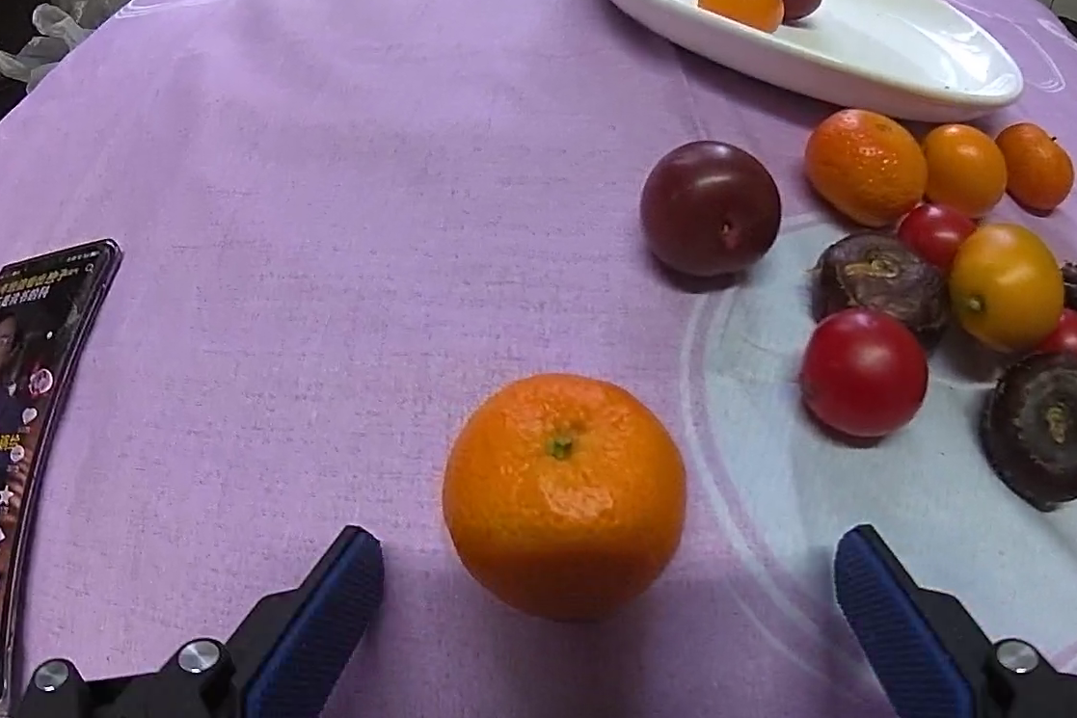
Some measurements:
In a depth map from this camera where larger values mean farther, would the orange tomato @ (740, 1) have a larger value than the lone orange mandarin @ (563, 491)? yes
A helper must lay a rope straight from the camera to one object. Which requires the shortest rope, the lone orange mandarin @ (563, 491) or the orange tomato @ (740, 1)? the lone orange mandarin
If you stood in front of the camera, facing it, which way, right or left, would you turn your head to look straight at the white oval plate @ (895, 47)? left
If y increases upward from the bottom of the image, is the y of the lone orange mandarin @ (563, 491) minus the y of the orange tomato @ (740, 1) positive or negative? negative
If a divider were set up midway between the orange tomato @ (740, 1) and the lone orange mandarin @ (563, 491), which compartment would the lone orange mandarin @ (563, 491) end up in, from the camera's view: left or right? left
If the arm was aimed at the lone orange mandarin @ (563, 491) but stopped at the orange tomato @ (740, 1), on which side of its target did it miss, right or left? right
